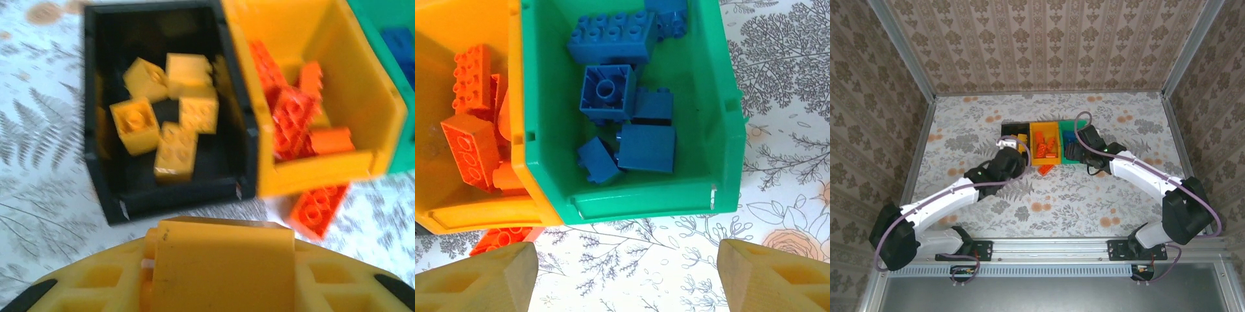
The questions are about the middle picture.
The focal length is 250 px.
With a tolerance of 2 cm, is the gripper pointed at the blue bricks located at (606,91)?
No

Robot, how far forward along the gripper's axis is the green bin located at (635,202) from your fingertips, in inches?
2.7 in

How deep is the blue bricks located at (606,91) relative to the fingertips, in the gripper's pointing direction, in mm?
106 mm

